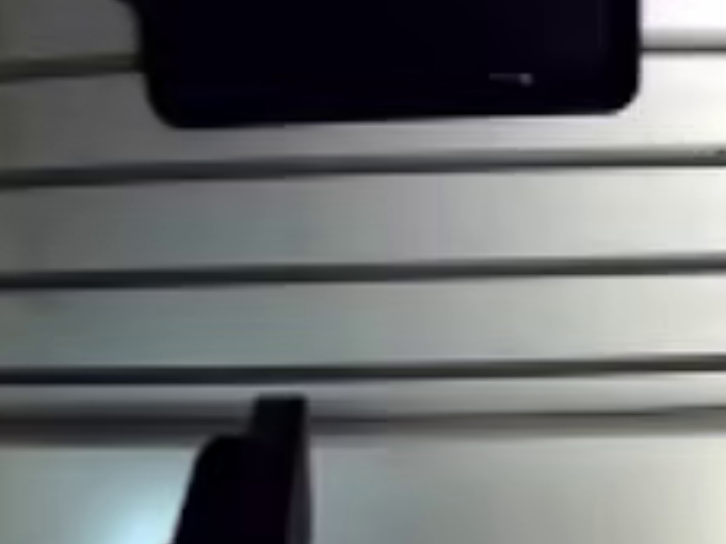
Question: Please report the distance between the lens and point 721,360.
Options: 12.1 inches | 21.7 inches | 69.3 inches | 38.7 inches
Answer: 21.7 inches

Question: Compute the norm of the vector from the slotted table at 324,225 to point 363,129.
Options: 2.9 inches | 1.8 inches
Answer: 1.8 inches

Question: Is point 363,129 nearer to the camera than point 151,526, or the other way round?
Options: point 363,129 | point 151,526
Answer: point 363,129

